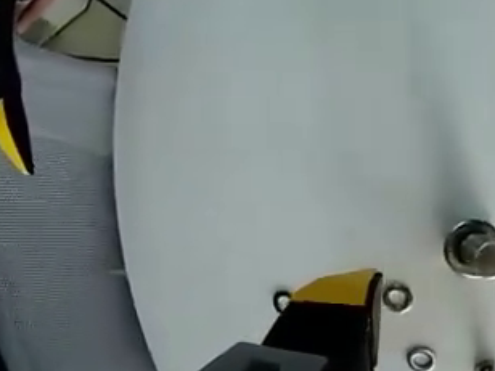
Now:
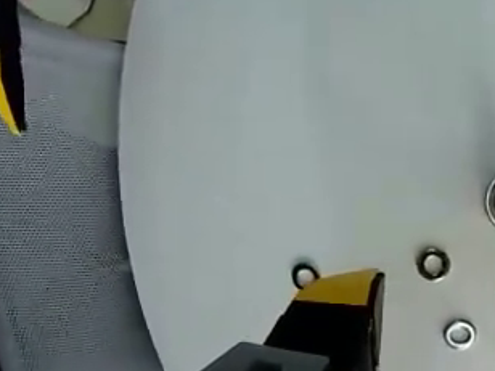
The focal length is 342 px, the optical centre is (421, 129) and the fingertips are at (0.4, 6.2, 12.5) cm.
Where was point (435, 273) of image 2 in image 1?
[399, 306]
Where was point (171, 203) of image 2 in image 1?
[163, 225]
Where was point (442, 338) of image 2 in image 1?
[407, 362]
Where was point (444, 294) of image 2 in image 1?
[407, 325]
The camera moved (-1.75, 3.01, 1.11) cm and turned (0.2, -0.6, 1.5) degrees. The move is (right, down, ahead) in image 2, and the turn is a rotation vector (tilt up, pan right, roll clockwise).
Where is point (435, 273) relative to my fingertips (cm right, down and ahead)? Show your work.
In image 1: (399, 306)
Lens distortion: too large to triangulate
Depth: about 18.8 cm
Right of the camera: about 0.8 cm
Down from the camera: about 8.5 cm
Offset = (right, down, depth) - fingertips = (0.8, 8.5, 18.8) - (0.4, 6.2, 12.5) = (0.4, 2.3, 6.3) cm
Between the fingers? no
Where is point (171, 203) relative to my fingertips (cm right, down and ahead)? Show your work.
In image 1: (163, 225)
Lens distortion: too large to triangulate
Depth: about 20.1 cm
Right of the camera: about -18.7 cm
Down from the camera: about 5.5 cm
Offset = (right, down, depth) - fingertips = (-18.7, 5.5, 20.1) - (0.4, 6.2, 12.5) = (-19.1, -0.7, 7.6) cm
Between the fingers? no
